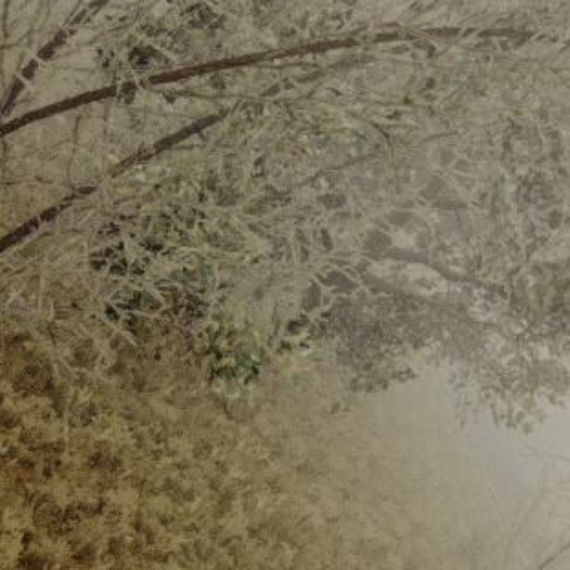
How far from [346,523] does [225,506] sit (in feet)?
9.91

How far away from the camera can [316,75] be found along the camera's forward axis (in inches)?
252

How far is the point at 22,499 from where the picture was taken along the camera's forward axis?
6266 mm

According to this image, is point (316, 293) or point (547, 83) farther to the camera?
point (316, 293)

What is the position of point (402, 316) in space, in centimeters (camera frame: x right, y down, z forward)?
(267, 79, 1292)

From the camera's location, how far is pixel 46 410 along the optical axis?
7.77 metres

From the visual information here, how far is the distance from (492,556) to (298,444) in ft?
32.6

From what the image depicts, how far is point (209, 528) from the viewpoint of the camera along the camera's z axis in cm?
833

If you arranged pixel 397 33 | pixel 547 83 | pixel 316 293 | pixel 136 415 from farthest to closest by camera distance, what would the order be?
pixel 316 293, pixel 136 415, pixel 397 33, pixel 547 83

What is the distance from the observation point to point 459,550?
14453 millimetres

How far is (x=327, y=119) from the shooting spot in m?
6.61

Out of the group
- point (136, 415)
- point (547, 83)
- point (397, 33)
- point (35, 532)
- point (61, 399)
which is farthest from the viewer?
point (136, 415)

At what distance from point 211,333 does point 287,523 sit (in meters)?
3.78

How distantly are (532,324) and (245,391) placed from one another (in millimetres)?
5921

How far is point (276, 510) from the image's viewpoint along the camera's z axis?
9.80 metres

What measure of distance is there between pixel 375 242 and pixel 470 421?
70.7ft

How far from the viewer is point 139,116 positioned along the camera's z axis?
33.9 feet

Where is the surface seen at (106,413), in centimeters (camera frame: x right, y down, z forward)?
(-254, 192, 853)

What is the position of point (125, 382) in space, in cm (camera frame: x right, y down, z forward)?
(-262, 170, 988)

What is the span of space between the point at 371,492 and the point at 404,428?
21.1 ft

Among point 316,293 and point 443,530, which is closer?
point 316,293

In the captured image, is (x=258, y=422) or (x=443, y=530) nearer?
(x=258, y=422)

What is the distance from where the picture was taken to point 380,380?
12.2 meters
